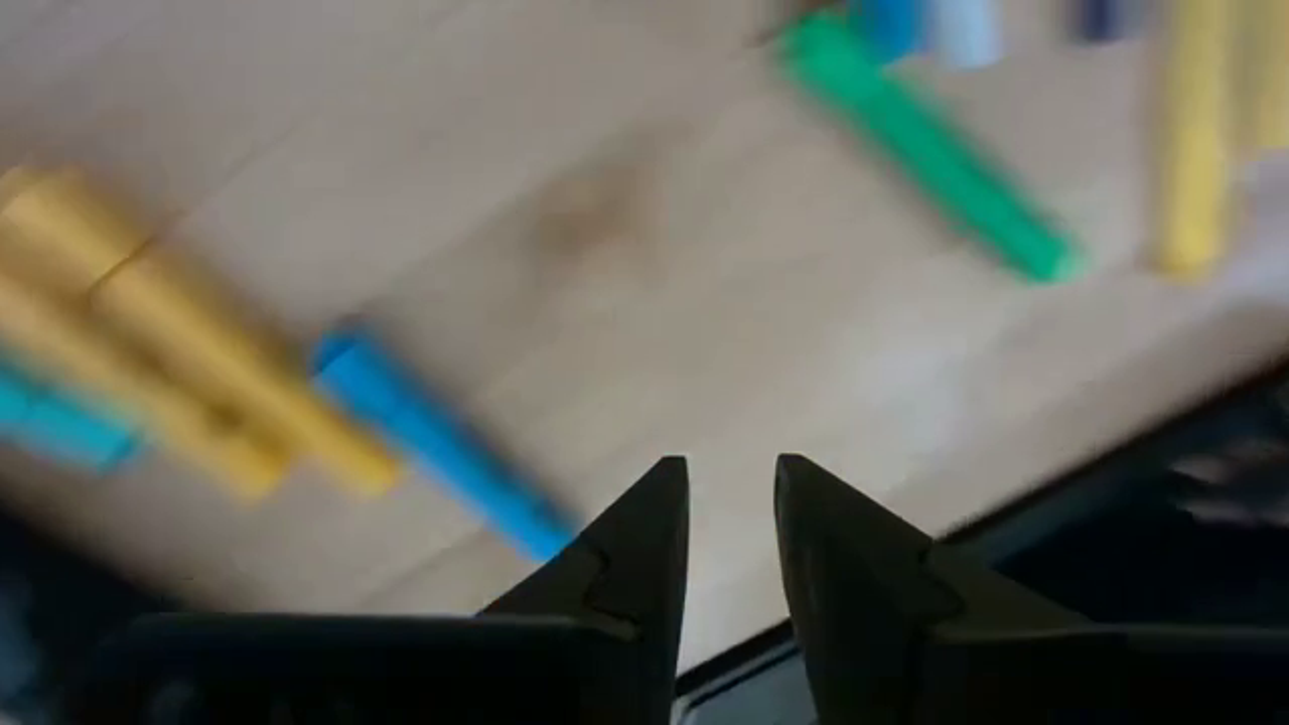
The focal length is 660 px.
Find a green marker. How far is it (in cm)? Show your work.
Pixel: (842, 79)
Edges: (909, 174), (953, 129)
Size in the image = sqrt((953 - 909)^2 + (174 - 129)^2) = 63 px
Actual size ≈ 1.8 cm
Distance = focal length * actual size / size in the image = 660 * 1.8 / 63 = 18.9 cm
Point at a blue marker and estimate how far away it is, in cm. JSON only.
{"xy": [359, 375], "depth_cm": 20.0}
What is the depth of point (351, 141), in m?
0.18
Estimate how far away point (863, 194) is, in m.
0.21
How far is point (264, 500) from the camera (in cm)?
23.9
